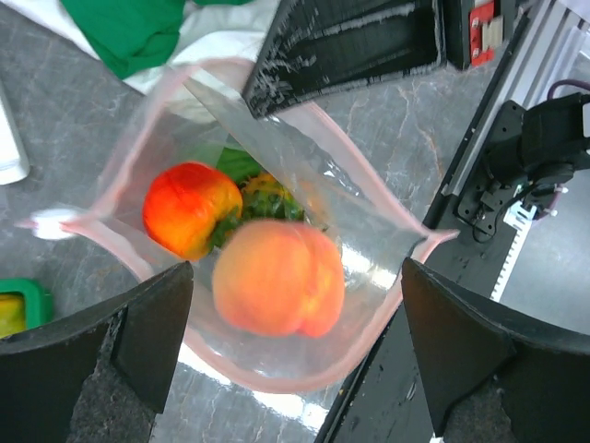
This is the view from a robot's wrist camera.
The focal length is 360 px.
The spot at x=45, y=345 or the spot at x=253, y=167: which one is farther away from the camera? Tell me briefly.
The spot at x=253, y=167 is the farther one.

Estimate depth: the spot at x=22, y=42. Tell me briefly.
The depth is 406 millimetres.

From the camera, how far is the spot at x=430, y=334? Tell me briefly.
Close to 114 millimetres.

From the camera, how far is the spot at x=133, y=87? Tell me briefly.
It's about 420 millimetres away.

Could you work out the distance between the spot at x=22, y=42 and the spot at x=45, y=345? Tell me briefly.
Roughly 489 millimetres in a straight line.

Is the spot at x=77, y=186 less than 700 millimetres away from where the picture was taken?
yes

